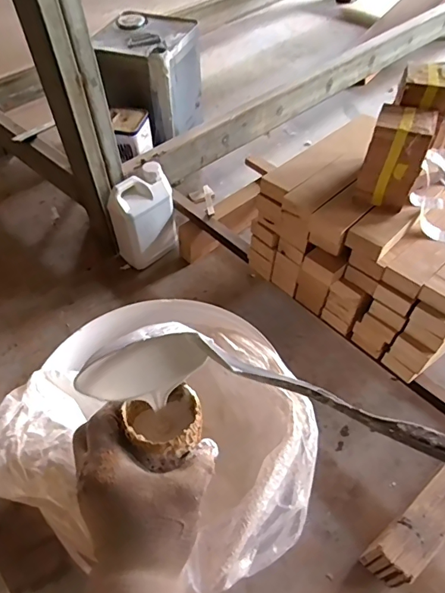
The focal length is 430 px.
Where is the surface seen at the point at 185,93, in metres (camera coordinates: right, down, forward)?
(-0.099, -0.539, 1.236)

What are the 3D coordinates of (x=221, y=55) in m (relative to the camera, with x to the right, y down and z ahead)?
(-0.007, -0.954, 1.861)

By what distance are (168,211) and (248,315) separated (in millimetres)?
315

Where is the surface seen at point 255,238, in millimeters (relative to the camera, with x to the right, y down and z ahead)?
(64, -109, 860)

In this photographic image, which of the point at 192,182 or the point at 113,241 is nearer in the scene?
the point at 113,241

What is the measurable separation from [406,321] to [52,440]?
0.554 metres

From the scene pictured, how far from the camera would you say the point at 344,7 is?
2193mm

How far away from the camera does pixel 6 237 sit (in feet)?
3.807

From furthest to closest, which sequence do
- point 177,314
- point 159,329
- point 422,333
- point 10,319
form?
point 10,319 → point 422,333 → point 177,314 → point 159,329

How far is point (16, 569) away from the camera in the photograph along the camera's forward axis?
66.7 centimetres

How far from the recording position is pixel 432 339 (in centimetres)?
67.8

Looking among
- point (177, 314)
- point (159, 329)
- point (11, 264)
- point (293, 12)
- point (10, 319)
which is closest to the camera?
point (159, 329)

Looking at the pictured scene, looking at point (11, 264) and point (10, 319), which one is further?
point (11, 264)

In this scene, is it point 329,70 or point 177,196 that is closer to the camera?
point 177,196

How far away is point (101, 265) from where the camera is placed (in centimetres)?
110.3

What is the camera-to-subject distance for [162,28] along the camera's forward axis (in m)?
1.166

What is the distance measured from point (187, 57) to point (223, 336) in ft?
3.137

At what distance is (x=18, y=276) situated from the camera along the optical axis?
3.560ft

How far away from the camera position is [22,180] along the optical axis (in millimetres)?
1320

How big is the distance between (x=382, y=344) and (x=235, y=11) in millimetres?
1714

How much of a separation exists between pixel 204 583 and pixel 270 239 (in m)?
0.617

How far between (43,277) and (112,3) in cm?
160.0

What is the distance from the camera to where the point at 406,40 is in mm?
1543
